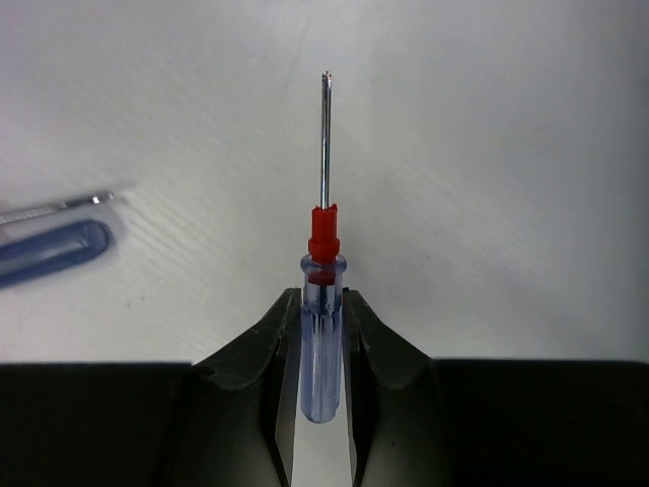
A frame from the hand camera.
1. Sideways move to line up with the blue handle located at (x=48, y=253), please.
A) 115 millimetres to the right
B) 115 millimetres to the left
B) 115 millimetres to the left
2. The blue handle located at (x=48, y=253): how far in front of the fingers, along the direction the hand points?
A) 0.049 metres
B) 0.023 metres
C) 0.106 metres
B) 0.023 metres
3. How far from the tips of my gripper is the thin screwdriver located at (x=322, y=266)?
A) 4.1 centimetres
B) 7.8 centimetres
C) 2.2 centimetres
C) 2.2 centimetres
